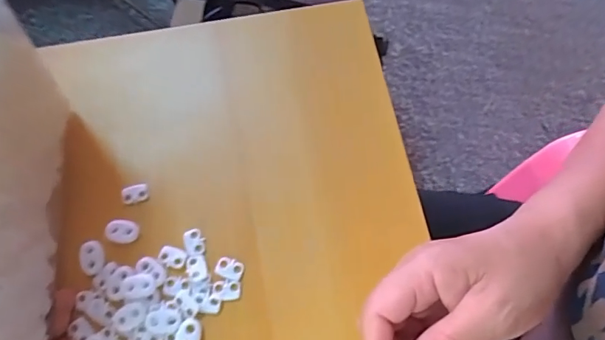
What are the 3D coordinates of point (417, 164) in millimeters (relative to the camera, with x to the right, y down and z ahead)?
(232, -12, 911)

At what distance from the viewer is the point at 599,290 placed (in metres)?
0.230

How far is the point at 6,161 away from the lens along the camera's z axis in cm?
26.0

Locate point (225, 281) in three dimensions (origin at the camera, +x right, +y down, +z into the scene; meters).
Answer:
(-0.051, 0.075, 0.305)

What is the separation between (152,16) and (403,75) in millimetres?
590

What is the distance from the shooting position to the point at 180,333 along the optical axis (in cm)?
29.0

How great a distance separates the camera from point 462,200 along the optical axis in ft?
1.421

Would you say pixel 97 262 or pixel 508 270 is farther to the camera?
pixel 97 262

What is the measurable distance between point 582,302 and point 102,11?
1109 millimetres

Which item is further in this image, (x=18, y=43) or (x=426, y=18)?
(x=426, y=18)

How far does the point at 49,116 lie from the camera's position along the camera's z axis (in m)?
0.315

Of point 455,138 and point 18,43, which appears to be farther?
point 455,138

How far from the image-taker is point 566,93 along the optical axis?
98.0 centimetres

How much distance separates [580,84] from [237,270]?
0.979m

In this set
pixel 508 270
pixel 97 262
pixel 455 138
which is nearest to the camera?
pixel 508 270

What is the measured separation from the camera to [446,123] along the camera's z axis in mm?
941

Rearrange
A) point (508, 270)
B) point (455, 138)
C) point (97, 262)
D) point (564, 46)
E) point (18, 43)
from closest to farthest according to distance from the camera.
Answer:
point (508, 270) < point (18, 43) < point (97, 262) < point (455, 138) < point (564, 46)

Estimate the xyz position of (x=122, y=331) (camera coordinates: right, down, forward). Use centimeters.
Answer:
(-11.5, 10.3, 29.2)

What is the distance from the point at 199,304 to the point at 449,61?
0.859 meters

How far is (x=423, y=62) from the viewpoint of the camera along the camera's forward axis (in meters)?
0.990

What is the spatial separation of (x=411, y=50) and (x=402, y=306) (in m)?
0.863

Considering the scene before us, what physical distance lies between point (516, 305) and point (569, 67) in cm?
97.4

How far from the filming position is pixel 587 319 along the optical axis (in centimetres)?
24.2
